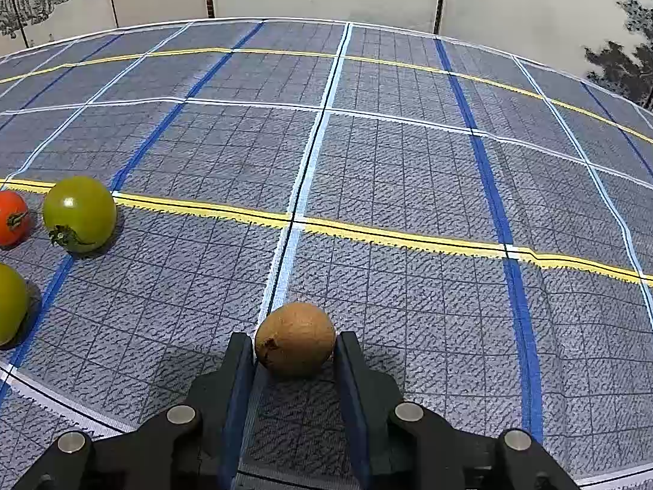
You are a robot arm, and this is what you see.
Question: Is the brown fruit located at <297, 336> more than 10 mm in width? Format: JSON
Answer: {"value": true}

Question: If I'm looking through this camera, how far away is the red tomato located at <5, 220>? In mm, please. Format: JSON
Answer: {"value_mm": 152}

